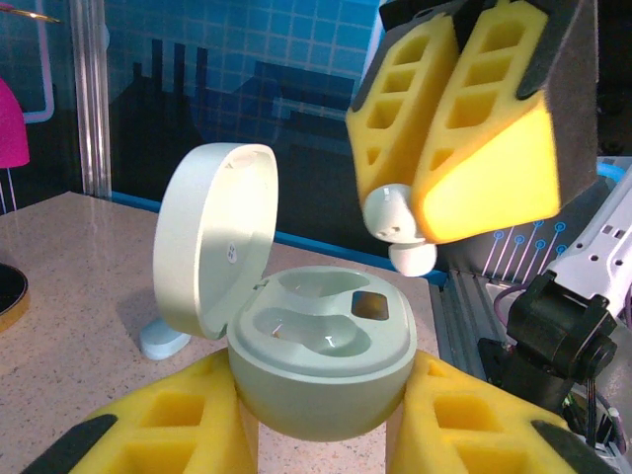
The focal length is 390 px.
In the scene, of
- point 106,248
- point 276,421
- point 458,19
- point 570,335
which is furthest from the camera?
point 106,248

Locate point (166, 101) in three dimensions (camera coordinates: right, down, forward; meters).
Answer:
(-0.278, -0.251, 0.711)

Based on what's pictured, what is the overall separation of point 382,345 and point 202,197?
4.2 cm

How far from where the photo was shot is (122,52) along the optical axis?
691mm

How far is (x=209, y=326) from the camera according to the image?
80 mm

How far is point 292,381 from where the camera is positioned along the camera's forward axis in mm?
64

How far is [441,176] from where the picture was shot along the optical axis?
88 mm

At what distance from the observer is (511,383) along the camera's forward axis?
0.41 m

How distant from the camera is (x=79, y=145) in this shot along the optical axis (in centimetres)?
74.0

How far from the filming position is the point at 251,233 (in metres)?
0.11

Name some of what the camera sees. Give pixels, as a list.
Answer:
- pale green charging case (321,345)

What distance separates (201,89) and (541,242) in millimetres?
663

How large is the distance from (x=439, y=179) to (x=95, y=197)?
79.5cm

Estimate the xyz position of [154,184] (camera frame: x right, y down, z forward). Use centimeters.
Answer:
(-33.0, -10.7, 78.4)

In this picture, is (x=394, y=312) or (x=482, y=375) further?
(x=482, y=375)

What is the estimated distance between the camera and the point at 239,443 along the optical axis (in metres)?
0.06

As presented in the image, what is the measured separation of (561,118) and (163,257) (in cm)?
9.1

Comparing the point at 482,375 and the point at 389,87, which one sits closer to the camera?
the point at 389,87
